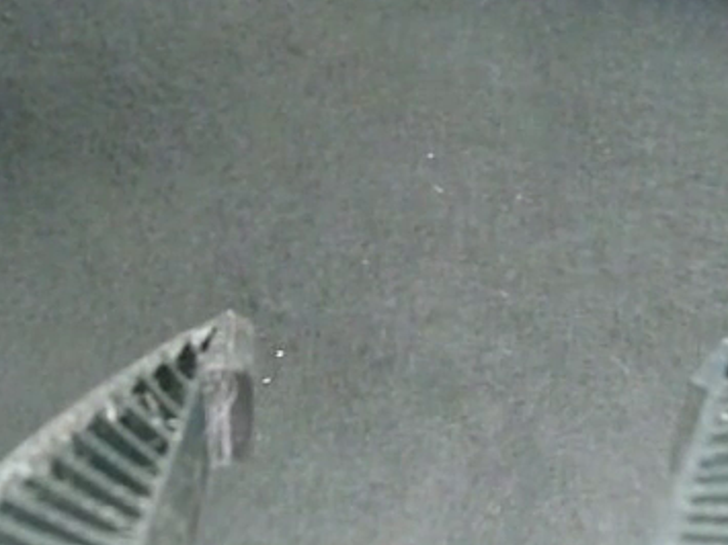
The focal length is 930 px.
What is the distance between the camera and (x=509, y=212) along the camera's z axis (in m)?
0.25

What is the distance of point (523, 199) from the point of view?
0.25 metres

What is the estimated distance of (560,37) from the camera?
10.09 inches

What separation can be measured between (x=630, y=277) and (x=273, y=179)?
99 millimetres

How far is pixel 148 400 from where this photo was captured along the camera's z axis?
0.11 metres

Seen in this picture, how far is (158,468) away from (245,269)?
0.14m

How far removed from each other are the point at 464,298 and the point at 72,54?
0.391 feet

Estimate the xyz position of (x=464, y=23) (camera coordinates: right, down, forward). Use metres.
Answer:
(0.027, -0.067, 0.251)

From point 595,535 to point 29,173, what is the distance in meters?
0.17

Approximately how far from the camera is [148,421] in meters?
0.11

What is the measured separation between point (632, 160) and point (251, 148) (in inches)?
4.08

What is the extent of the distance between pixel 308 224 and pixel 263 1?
60 mm

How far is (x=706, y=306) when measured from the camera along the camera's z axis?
0.26m

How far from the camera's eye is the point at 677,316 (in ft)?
0.85

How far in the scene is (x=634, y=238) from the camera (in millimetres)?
259

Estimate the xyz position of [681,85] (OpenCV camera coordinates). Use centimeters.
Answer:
(8.7, -5.2, 26.3)

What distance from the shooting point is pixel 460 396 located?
0.25 metres

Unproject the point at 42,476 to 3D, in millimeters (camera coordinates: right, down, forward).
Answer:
(-33, 21, 96)
